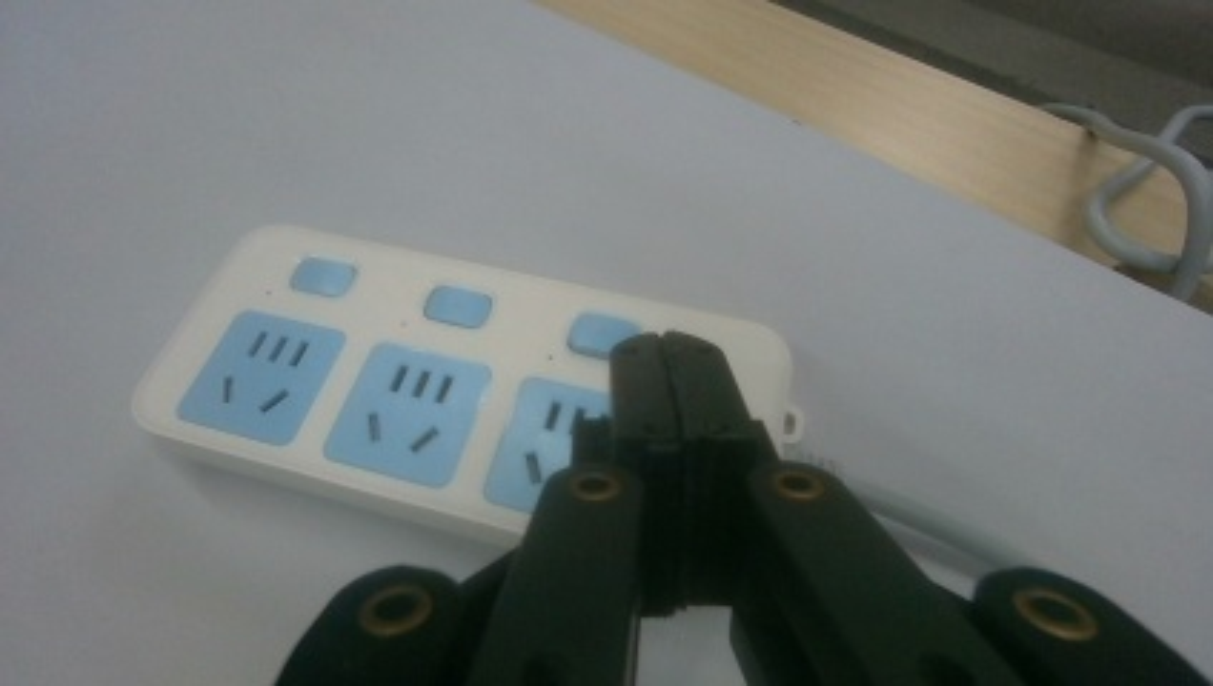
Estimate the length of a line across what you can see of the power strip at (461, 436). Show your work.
Physical span ≈ 7.2 cm
Opposite edges: (442, 527), (497, 270)
Apparent span = √((497 − 442)² + (527 − 270)²) = 263 px
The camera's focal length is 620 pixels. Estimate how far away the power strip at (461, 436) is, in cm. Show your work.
Depth = focal length × physical span / apparent span = 620 × 7.2 / 263 = 17.0 cm
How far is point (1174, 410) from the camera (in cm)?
19.1
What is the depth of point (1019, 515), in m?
0.17
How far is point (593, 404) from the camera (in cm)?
15.9
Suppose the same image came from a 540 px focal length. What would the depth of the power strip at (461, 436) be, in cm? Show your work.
Depth = focal length × physical span / apparent span = 540 × 7.2 / 263 = 14.8 cm
